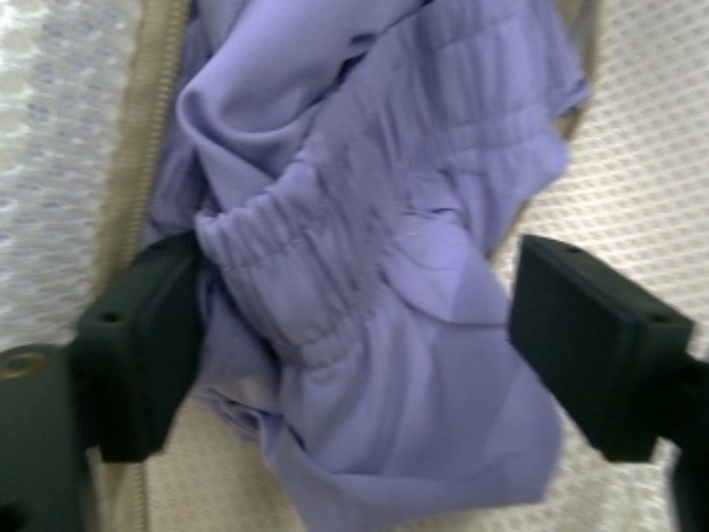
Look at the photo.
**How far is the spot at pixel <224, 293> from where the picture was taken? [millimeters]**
94 millimeters

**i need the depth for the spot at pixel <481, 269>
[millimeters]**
120 millimeters

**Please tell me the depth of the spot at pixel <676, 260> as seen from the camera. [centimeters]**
14.7 centimeters

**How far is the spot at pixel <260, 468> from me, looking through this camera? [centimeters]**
12.2 centimeters

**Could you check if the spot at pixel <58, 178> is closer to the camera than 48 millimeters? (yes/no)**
no

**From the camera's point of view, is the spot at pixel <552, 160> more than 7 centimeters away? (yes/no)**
yes

